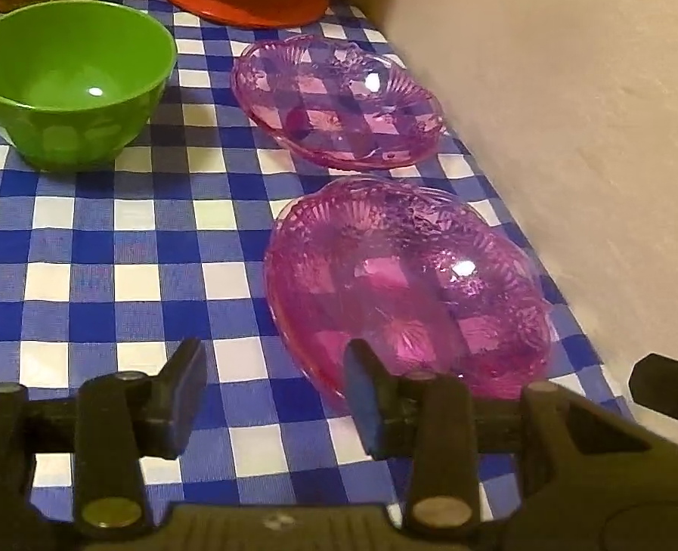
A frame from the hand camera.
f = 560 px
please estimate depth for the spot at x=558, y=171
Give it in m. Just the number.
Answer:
0.423
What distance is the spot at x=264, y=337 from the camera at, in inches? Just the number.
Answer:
12.8
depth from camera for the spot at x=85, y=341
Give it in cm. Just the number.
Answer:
28.6
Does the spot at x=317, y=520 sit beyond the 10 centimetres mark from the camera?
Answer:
no
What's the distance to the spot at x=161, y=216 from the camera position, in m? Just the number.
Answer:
0.358
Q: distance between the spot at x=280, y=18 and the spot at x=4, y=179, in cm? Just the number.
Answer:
34.0
